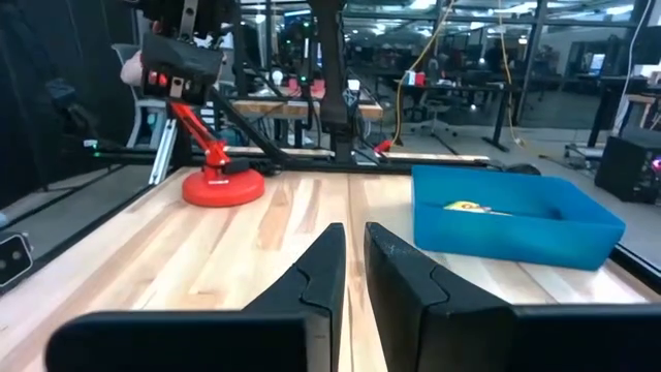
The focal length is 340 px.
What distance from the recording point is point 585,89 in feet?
13.48

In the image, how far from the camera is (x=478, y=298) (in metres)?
0.06

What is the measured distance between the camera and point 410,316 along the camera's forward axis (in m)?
0.07

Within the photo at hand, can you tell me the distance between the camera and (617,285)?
1.303 feet

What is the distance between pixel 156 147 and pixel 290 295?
871mm

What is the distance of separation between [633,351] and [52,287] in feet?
1.56

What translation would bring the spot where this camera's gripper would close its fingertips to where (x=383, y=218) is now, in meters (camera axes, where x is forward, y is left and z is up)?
(0.442, -0.078, -0.035)

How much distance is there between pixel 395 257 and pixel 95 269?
0.44 metres

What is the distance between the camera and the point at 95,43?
2.54 metres

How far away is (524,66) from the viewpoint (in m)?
4.06

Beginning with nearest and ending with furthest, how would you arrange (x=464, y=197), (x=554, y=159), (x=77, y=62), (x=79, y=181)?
(x=464, y=197)
(x=77, y=62)
(x=79, y=181)
(x=554, y=159)

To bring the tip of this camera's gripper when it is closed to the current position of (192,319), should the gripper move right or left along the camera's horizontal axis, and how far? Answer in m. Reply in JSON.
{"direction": "left", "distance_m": 0.025}

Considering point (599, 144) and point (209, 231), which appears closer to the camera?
point (209, 231)

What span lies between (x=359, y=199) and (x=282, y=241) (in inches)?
7.85

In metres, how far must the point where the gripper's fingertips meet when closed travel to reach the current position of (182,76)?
0.25

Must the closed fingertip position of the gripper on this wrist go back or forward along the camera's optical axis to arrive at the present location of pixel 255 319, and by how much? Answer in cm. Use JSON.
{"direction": "back", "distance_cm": 7.4}

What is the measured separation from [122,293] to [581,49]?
5174mm

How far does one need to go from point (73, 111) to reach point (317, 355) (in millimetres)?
895

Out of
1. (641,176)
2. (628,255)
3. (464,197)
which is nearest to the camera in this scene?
(628,255)

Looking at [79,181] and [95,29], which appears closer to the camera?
[95,29]

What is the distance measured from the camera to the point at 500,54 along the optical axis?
4036 mm

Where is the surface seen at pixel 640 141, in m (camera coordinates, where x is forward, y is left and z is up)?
(2.819, -2.626, 0.373)

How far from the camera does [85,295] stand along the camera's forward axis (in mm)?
354

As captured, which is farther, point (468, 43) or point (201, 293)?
point (468, 43)

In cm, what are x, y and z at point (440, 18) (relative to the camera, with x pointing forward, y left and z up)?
(391.7, -129.7, 195.0)

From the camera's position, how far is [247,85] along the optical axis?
216.6cm

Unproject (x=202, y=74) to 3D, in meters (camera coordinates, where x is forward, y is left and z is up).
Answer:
(0.277, 0.104, 0.091)
